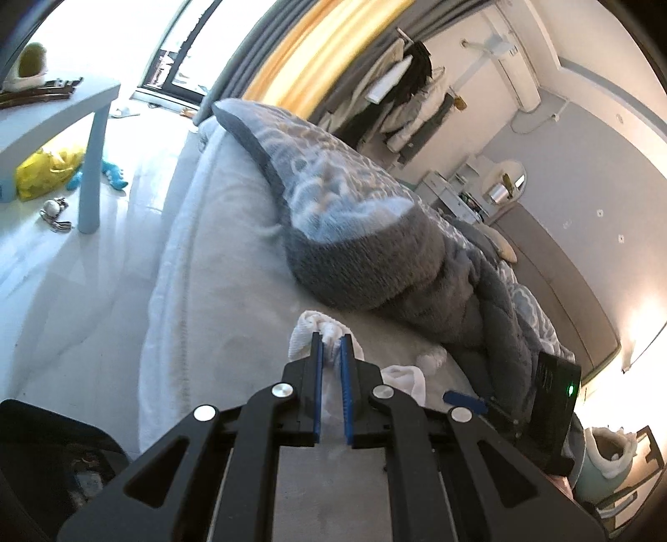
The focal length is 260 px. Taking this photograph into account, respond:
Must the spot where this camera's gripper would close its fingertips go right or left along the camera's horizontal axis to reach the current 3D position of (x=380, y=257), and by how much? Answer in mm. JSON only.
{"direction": "right", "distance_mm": 47}

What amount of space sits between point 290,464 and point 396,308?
0.720 feet

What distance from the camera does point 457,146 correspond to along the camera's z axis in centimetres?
203.1

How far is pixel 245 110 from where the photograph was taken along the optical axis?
47.8cm

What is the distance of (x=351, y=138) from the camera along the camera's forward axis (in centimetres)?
157.1

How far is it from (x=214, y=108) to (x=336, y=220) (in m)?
0.633

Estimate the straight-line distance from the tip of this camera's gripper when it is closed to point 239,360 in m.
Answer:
0.090

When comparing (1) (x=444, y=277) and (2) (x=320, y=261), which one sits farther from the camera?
(1) (x=444, y=277)

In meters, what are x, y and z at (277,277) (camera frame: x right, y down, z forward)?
(-0.057, 0.000, 0.269)

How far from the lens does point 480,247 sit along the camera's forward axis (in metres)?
1.382

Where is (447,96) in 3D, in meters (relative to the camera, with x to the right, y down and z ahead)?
(0.902, -1.396, 1.456)

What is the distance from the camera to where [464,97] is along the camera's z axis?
1637 mm

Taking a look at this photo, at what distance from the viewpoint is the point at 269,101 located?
1335 millimetres

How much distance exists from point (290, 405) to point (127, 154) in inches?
51.78

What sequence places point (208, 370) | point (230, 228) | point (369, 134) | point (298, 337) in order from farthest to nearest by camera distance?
point (369, 134), point (230, 228), point (208, 370), point (298, 337)

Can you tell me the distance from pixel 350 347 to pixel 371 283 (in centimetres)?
14.8

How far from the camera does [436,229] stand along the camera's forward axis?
0.326 meters

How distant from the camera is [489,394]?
15.15 inches

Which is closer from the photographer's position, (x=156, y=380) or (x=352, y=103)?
(x=156, y=380)

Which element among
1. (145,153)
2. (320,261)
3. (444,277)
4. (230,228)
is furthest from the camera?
(145,153)

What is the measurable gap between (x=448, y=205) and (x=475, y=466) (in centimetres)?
231.9

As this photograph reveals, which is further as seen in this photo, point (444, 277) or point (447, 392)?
point (444, 277)

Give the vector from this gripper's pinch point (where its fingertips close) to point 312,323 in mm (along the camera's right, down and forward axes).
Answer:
(-9, -11, -1)

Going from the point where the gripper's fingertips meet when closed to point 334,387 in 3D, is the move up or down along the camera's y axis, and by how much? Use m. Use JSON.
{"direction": "down", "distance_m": 0.020}

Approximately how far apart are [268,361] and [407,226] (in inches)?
7.54

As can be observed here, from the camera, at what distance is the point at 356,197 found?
0.297m

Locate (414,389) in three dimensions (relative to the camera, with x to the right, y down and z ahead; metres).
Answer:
(0.046, 0.062, 0.127)
